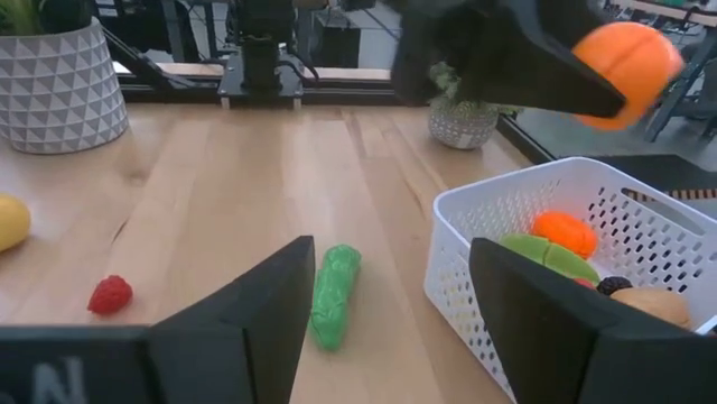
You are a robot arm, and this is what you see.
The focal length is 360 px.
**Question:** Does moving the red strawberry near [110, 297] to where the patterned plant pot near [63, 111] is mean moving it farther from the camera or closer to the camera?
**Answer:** farther

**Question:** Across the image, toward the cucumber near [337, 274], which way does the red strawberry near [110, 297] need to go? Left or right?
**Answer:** right

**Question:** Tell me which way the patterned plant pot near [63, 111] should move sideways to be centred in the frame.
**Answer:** right

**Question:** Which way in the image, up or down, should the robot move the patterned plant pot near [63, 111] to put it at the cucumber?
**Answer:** down

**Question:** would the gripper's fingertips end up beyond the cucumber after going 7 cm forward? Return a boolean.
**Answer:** false

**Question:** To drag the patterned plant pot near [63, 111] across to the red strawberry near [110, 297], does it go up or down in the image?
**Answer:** down

